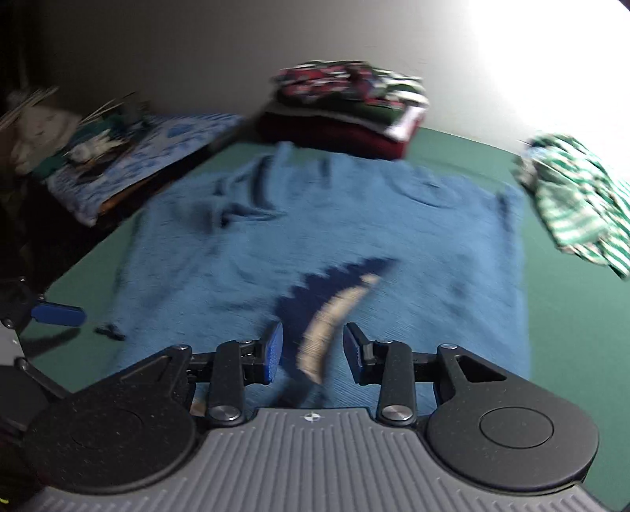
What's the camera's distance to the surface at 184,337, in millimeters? 215 mm
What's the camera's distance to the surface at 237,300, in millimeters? 242 mm
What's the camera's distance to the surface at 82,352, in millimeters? 199 mm
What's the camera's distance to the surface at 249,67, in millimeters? 642 mm
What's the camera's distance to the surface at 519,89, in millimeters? 424 mm
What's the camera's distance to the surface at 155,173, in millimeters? 512 mm
